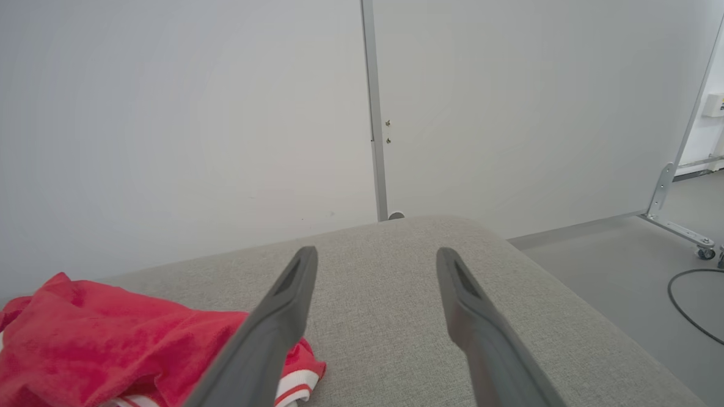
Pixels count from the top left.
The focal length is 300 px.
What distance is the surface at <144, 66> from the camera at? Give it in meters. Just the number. 0.474
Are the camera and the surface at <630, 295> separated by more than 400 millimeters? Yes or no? yes
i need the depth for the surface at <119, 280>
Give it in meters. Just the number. 0.418
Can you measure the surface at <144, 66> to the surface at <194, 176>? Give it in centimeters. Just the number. 19.1
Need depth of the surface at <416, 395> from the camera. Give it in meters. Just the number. 0.236
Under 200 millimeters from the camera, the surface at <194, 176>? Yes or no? no
